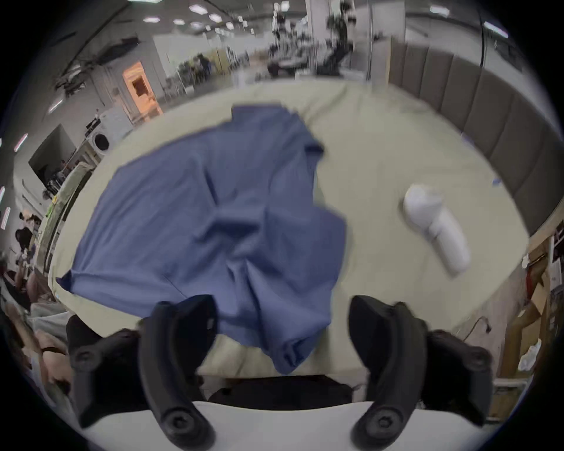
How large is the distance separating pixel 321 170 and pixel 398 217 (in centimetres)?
11.9

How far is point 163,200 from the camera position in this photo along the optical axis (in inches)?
8.60

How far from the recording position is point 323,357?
116 millimetres

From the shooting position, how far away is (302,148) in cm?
23.5

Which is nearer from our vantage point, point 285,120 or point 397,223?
point 397,223

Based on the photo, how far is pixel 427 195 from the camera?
0.491 feet

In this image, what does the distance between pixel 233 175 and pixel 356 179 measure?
6.64 inches

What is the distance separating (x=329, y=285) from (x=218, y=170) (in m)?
0.210

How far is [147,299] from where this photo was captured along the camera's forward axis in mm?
143

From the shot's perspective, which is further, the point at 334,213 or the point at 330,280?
the point at 334,213

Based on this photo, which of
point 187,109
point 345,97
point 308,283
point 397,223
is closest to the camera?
point 308,283

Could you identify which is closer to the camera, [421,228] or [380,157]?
[421,228]

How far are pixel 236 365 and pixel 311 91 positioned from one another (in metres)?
0.626

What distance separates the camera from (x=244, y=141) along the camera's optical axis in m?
0.256

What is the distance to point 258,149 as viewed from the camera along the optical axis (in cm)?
24.0

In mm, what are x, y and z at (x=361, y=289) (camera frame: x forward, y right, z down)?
(141, 76, 61)

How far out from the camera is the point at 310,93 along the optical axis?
15.05 inches

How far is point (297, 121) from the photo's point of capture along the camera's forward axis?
0.280 meters

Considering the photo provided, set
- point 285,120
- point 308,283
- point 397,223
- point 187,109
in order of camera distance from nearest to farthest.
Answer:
point 308,283 → point 397,223 → point 285,120 → point 187,109

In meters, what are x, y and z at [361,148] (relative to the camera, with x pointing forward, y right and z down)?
(0.235, 0.129, -0.126)

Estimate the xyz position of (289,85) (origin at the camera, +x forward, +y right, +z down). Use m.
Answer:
(0.458, 0.027, -0.501)

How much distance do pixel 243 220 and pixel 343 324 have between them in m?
0.158

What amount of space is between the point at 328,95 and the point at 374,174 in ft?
1.119
